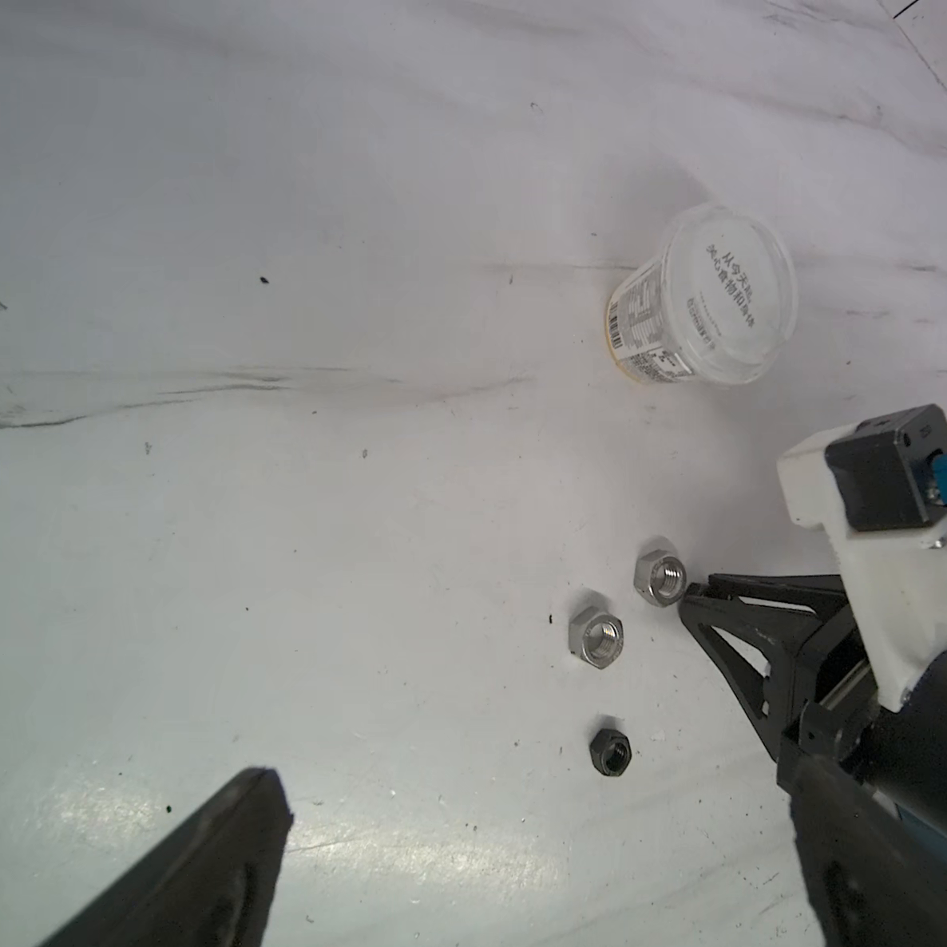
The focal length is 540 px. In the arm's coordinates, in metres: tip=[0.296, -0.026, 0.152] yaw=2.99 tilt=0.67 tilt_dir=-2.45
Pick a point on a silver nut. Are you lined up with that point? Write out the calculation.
Silver nut: at (594, 627)
Going straight down, the gripper lands at: (363, 621)
Gap right in the picture ~ 0.108 m
Gap up in the picture ~ -0.014 m
Picture right, in the arm's axes = (cos(yaw), sin(yaw)) = (cos(2.99), sin(2.99)) = (-0.989, 0.151)
Picture up, in the arm's axes = (-sin(yaw), cos(yaw)) = (-0.151, -0.989)
Move = gap right * picture right + gap up * picture up = 0.108 * (-0.989, 0.151) + (-0.014) * (-0.151, -0.989) = (-0.105, 0.030) m
New position = tip + move = (0.296, -0.026) + (-0.105, 0.030) = (0.191, 0.004) m
Length of the move = sqrt((-0.105)**2 + 0.030**2) = 0.109 m
Lined up (within 0.02 m)? 0.109 >= 0.02, so no
